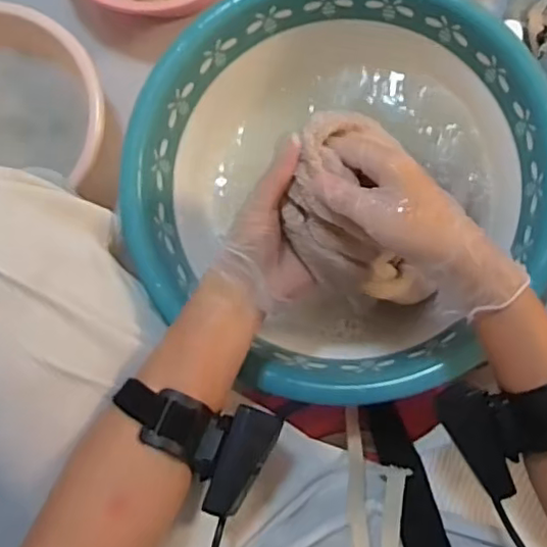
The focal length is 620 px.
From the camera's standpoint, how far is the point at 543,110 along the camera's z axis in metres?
0.497

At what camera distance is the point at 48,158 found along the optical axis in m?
0.927

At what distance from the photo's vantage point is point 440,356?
1.647 ft

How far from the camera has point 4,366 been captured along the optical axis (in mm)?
426

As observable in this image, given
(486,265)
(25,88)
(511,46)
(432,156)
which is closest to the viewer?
(486,265)

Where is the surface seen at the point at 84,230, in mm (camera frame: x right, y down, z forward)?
(-142, -35, 492)

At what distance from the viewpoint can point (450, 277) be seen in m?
0.381

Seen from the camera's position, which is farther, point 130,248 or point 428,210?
point 130,248

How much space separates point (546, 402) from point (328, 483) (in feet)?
0.711

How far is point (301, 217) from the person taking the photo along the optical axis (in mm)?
438

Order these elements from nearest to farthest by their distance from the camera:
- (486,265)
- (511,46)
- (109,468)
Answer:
(486,265) → (109,468) → (511,46)

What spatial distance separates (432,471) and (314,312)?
0.600 ft

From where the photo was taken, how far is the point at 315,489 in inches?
20.32

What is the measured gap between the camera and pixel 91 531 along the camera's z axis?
15.54 inches

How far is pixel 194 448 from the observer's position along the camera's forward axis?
435mm

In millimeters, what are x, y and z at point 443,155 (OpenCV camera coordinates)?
(169, -117, 595)

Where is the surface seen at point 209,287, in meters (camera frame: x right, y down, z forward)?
(-0.044, 0.008, 0.450)

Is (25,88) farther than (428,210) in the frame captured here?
Yes

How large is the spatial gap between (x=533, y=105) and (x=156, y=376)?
14.69 inches

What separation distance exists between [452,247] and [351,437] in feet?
0.847

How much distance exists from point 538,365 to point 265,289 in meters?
0.190

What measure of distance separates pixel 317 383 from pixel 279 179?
0.560ft

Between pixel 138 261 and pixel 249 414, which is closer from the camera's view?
pixel 249 414
